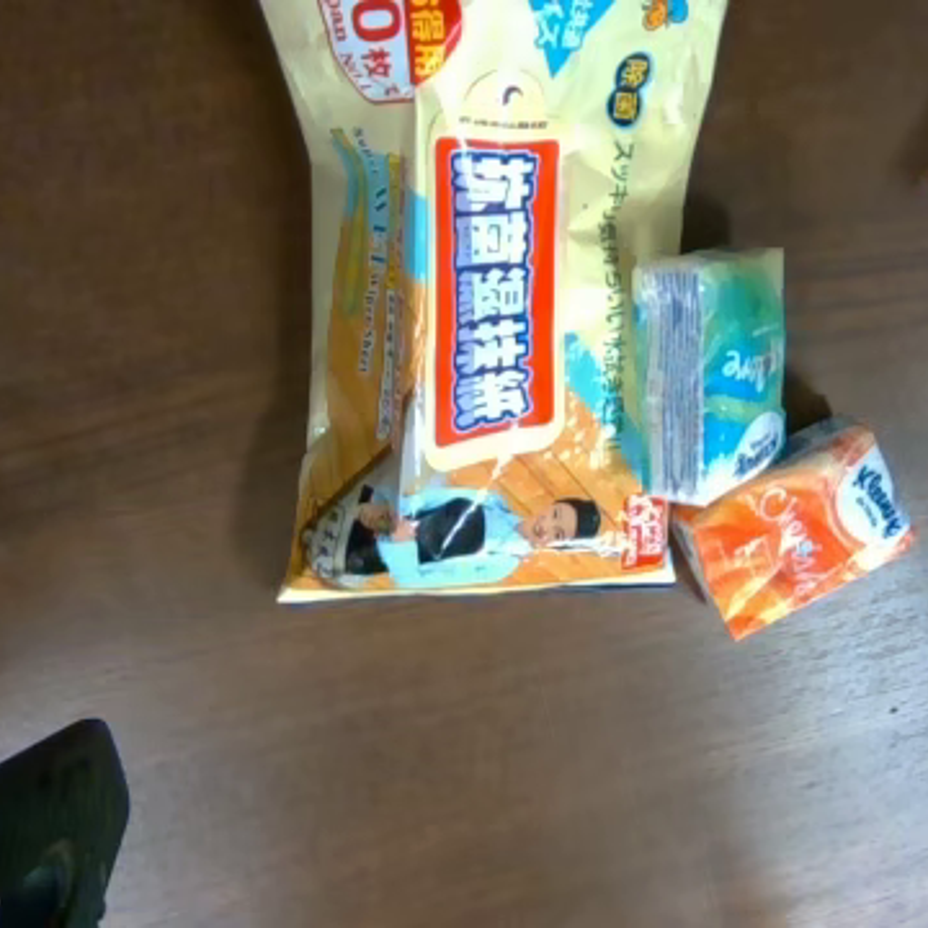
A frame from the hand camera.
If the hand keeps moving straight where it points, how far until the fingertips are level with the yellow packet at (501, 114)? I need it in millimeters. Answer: 161 millimeters more.
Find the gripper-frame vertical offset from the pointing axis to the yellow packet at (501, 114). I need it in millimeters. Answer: Shift 59 millimeters up.
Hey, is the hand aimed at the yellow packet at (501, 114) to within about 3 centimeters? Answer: No.
